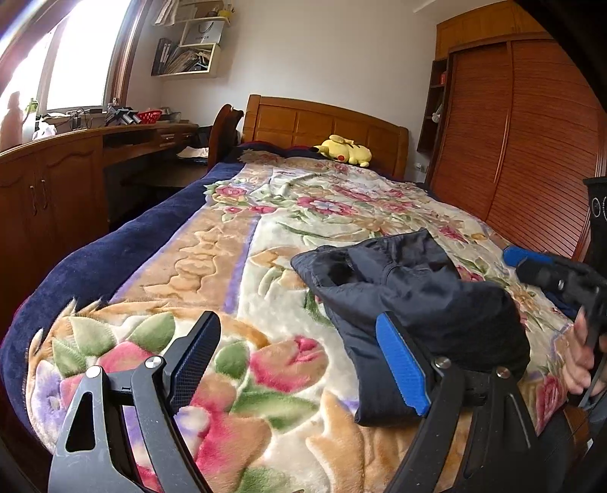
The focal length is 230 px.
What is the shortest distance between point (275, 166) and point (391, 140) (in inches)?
46.91

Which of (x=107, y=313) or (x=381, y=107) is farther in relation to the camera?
(x=381, y=107)

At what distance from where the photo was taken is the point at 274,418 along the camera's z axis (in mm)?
162

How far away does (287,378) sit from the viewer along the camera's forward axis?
201mm

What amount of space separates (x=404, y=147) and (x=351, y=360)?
2133 mm

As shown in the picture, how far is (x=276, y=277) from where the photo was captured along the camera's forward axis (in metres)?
0.361

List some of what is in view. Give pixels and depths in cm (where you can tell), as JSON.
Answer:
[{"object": "wall shelf", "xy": [216, 59]}, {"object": "floral blanket", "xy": [235, 288], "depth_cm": 32.0}, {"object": "dark jacket", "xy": [410, 292]}, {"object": "yellow plush toy", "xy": [345, 150], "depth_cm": 162.2}]

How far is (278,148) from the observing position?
1557 millimetres

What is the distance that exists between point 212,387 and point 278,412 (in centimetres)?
6.3

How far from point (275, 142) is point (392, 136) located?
1032 millimetres

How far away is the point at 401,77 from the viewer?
5.034 ft

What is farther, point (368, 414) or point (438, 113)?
point (438, 113)

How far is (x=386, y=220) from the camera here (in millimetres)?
755

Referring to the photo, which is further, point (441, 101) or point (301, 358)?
point (441, 101)

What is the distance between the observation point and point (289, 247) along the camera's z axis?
0.458 metres

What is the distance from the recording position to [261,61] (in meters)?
1.462

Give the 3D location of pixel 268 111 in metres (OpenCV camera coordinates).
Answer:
(-0.232, -1.165, 1.633)

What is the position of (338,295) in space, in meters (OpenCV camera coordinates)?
(0.047, 0.046, 0.265)
